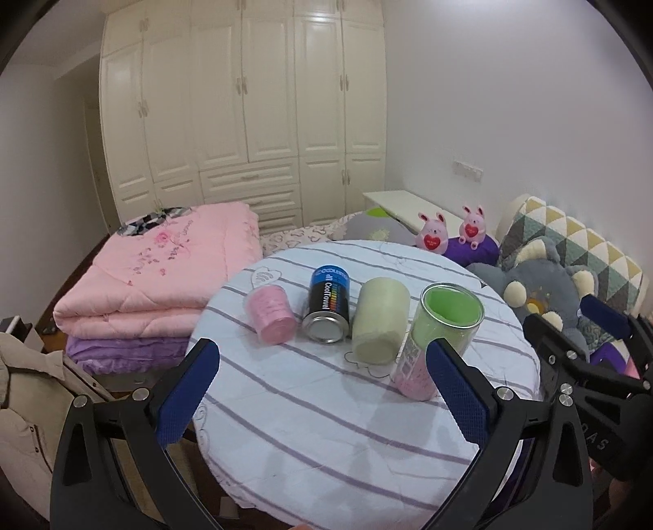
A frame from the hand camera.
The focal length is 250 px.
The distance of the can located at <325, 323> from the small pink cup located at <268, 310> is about seventy-eight millimetres.
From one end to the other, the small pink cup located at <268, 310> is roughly eighty-seven millimetres.
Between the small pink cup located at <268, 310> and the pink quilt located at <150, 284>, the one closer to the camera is the small pink cup.
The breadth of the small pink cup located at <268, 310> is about fifty-six millimetres.
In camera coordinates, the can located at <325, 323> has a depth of three hundred twenty-one millimetres.
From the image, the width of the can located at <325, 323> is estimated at fifty-six millimetres.
